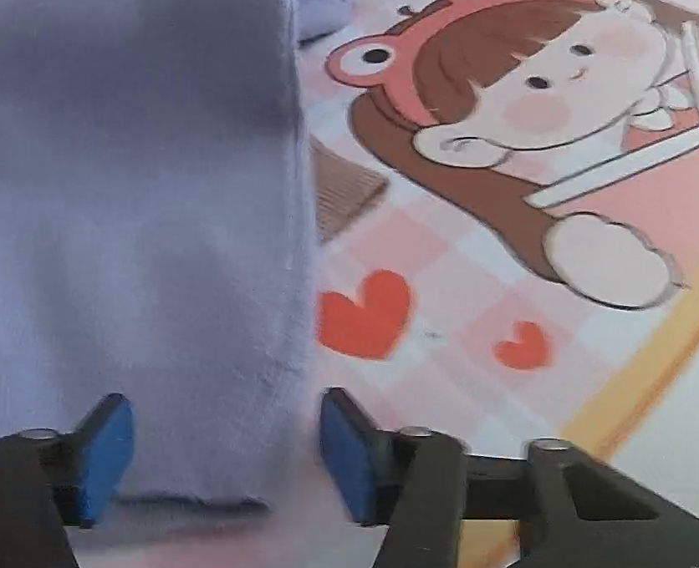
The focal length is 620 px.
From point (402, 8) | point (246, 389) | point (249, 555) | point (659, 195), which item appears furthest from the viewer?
point (402, 8)

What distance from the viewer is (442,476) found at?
0.293ft

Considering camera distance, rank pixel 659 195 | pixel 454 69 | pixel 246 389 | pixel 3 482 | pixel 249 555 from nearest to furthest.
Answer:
pixel 3 482 < pixel 249 555 < pixel 246 389 < pixel 659 195 < pixel 454 69

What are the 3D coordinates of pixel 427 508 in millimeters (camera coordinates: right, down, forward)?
(11, 30, 80)

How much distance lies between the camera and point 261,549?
145 mm

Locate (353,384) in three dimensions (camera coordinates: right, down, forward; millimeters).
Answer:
(1, 28, 173)

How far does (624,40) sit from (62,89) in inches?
9.70

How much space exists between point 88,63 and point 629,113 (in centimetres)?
20.7

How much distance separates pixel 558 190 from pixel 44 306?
17.9 centimetres

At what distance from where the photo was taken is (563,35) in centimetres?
26.9

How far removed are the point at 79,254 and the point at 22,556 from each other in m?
0.161

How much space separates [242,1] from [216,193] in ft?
0.227

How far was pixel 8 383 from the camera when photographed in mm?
170

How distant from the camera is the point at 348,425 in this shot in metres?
0.117

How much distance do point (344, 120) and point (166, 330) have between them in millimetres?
124

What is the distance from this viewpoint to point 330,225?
21.4cm

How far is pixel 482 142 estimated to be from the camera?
23.0cm

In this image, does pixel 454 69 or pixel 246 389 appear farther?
pixel 454 69

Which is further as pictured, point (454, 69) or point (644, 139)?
point (454, 69)

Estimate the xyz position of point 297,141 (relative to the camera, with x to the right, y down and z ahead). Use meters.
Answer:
(-0.019, -0.053, 0.230)

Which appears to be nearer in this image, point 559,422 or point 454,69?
point 559,422

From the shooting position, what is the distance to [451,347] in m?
0.175

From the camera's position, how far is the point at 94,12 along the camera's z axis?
7.59 inches
